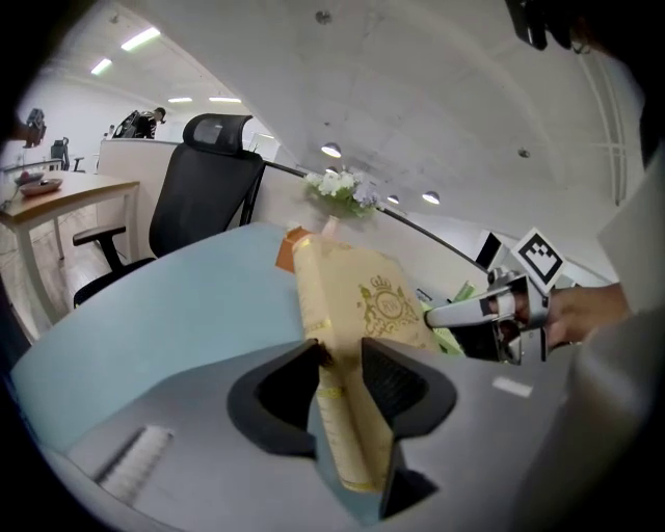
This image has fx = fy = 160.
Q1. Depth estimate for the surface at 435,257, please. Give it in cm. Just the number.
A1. 77.2

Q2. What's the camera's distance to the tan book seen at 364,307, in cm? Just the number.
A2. 13.7

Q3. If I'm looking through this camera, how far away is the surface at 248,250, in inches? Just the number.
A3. 14.4

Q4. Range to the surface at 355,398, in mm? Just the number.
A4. 100

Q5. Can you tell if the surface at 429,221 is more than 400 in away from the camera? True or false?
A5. false

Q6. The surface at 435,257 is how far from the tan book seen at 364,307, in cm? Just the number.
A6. 83.0

